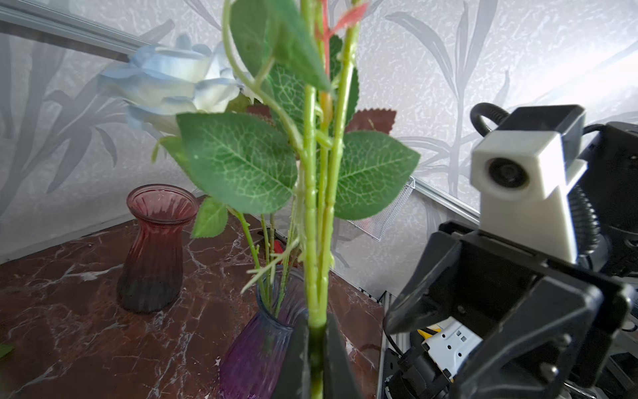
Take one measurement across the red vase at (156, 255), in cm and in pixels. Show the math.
Actual span ~ 22.2 cm
Edges: (150, 312), (164, 184)
Span in the image = sqrt((164 - 150)**2 + (312 - 184)**2) = 129 px
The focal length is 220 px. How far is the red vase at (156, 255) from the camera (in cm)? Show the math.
Depth = focal length * actual span / span in the image = 220 * 22.2 / 129 = 37.9 cm
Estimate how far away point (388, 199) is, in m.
0.081
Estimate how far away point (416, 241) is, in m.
0.715
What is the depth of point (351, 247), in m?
0.798
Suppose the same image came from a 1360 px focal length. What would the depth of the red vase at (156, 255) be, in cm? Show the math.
Depth = focal length * actual span / span in the image = 1360 * 22.2 / 129 = 234.0 cm
